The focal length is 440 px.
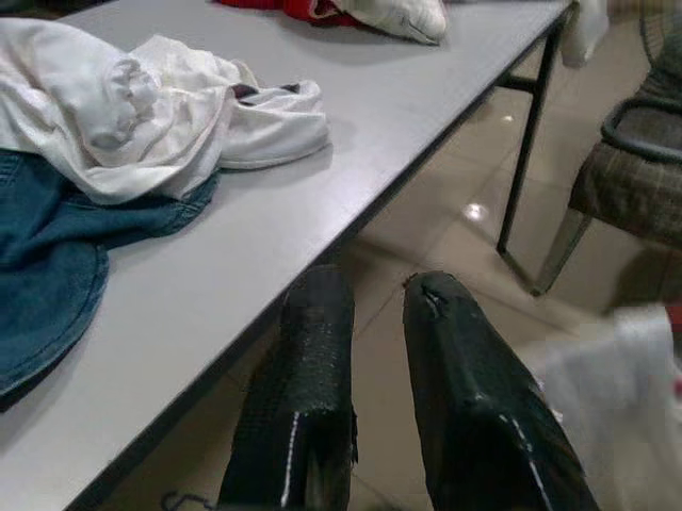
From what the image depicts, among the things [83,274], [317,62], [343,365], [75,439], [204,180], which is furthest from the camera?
[317,62]

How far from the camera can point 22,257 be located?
10.54 inches

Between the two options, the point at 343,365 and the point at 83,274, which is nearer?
the point at 343,365

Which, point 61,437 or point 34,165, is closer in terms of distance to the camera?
point 61,437

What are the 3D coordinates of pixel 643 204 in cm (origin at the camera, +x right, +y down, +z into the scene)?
(57.3, -10.3, 82.7)

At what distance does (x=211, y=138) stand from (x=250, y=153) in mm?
31

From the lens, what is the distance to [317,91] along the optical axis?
365 millimetres

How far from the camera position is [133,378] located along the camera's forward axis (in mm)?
231

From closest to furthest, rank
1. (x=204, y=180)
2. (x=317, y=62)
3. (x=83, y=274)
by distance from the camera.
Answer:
(x=83, y=274) → (x=204, y=180) → (x=317, y=62)

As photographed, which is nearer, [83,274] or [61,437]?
[61,437]

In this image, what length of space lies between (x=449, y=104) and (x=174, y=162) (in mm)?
260

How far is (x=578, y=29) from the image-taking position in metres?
0.625

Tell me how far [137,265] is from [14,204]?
0.100 metres

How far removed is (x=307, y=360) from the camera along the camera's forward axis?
0.206 ft

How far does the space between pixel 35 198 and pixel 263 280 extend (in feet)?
0.576

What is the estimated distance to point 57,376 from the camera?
233 millimetres

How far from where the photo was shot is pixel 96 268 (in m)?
0.273

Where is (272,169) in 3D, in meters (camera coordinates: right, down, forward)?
(-0.060, -0.071, 0.349)

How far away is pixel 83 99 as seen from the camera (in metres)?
0.271

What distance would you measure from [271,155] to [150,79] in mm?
99

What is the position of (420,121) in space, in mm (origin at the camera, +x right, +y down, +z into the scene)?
(69, -125, 397)

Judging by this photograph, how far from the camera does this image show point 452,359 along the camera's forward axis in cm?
6.4

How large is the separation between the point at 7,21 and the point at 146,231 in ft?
0.605
